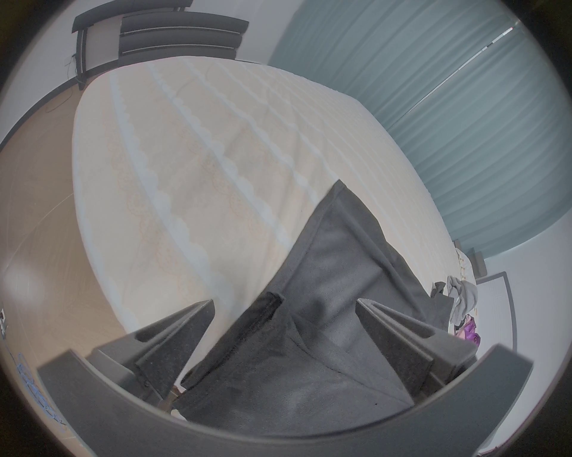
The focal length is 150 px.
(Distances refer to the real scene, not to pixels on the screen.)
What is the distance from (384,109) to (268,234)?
1.621 meters

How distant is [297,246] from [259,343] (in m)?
0.095

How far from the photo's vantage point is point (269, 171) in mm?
177

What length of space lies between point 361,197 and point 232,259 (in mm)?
241

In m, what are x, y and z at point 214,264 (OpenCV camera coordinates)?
(-0.057, 0.029, 0.115)

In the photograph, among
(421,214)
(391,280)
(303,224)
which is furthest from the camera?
(421,214)

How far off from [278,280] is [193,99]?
0.270 m

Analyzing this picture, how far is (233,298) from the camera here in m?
0.112

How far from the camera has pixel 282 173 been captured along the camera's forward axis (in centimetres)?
18.6

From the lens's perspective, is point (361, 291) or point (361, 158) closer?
point (361, 291)

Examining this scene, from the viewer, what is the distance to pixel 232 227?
0.437 ft

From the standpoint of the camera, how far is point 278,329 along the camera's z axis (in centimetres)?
11.5

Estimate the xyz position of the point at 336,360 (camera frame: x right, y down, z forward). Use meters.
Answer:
(0.052, 0.135, 0.123)

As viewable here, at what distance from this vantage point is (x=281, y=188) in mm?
175

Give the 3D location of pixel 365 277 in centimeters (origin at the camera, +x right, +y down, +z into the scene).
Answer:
(10.5, 6.5, 18.5)

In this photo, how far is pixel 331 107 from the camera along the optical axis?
0.428m

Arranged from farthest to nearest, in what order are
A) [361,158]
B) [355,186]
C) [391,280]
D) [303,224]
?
[361,158], [355,186], [391,280], [303,224]

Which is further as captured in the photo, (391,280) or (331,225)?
(391,280)

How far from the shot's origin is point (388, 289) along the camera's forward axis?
203 mm

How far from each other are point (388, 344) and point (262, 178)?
6.99 inches

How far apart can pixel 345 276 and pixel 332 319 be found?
0.052 meters

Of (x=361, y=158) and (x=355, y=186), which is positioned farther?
(x=361, y=158)

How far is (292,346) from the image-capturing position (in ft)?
0.369
